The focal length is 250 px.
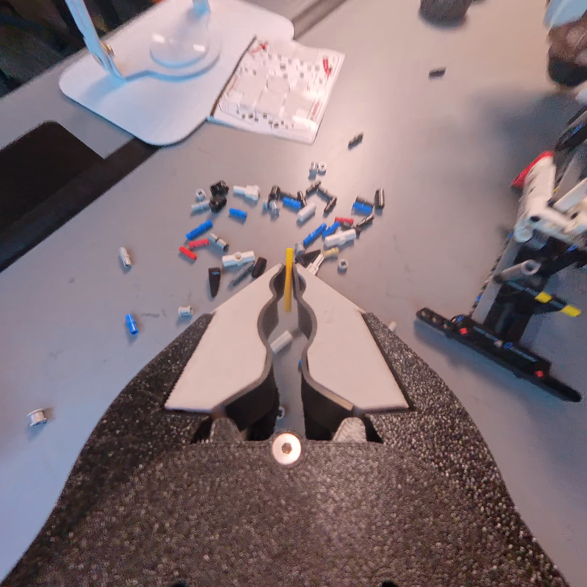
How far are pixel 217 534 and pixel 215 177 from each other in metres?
0.237

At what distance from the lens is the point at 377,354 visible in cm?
8.0

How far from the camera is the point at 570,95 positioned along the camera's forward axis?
0.249 meters

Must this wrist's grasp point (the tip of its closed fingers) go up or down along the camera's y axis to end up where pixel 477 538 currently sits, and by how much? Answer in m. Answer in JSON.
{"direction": "down", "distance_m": 0.055}

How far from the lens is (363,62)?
0.879 ft

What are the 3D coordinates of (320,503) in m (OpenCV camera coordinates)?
(0.005, 0.038, 0.045)

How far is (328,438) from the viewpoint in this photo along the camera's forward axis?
6.05 inches

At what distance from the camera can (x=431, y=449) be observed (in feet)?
0.184

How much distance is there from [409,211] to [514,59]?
9.43 inches

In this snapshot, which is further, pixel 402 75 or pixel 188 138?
pixel 402 75

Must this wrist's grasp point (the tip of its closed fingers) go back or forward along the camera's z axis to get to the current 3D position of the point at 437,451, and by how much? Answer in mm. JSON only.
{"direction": "back", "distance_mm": 97}

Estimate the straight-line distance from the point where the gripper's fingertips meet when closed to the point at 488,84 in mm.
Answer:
304

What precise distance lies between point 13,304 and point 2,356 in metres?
0.038

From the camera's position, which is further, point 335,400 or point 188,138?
point 188,138

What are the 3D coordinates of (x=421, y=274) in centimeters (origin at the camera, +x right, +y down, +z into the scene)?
(9.9, -1.5, 19.0)

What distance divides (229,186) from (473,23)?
35.2cm

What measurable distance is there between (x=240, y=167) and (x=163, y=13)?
248 mm

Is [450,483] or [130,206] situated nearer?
[450,483]

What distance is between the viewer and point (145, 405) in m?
0.064

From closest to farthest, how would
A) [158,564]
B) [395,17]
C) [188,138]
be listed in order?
[158,564], [188,138], [395,17]

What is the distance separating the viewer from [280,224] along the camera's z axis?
0.205m

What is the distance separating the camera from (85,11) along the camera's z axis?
0.200 m

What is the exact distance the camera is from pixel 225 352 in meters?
0.080

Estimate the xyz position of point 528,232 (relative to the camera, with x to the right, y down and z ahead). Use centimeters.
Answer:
(14.6, -3.8, 15.4)

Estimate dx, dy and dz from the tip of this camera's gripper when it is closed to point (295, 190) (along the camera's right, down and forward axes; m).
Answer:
(0.002, -0.076, 0.063)

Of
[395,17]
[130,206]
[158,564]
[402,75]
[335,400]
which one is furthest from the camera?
[395,17]

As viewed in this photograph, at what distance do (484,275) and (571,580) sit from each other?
17.7 centimetres
